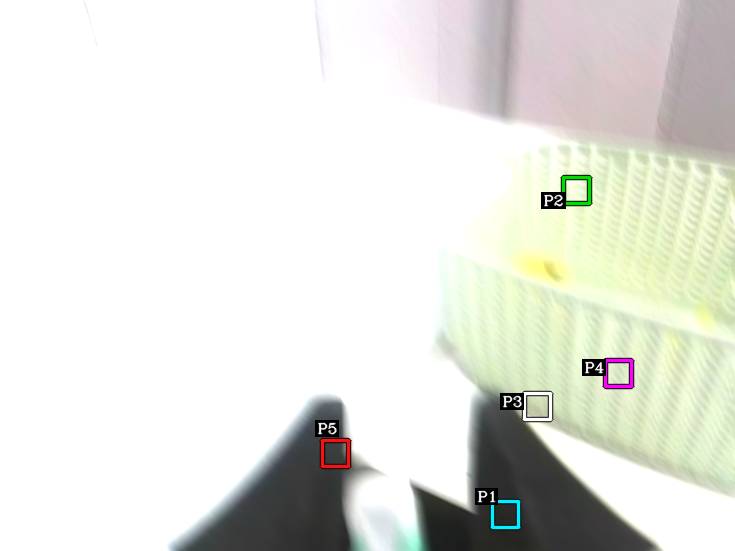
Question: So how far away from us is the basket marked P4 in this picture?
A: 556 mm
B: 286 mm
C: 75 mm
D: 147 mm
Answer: B

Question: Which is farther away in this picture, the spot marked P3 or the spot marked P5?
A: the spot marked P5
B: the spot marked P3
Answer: B

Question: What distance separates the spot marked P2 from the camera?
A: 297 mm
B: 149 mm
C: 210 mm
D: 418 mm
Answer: D

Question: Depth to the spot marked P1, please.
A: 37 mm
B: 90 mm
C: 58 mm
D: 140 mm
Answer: B

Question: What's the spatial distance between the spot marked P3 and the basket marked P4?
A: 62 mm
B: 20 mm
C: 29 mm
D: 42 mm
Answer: A

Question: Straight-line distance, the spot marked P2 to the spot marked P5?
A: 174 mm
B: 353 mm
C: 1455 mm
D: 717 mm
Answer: B

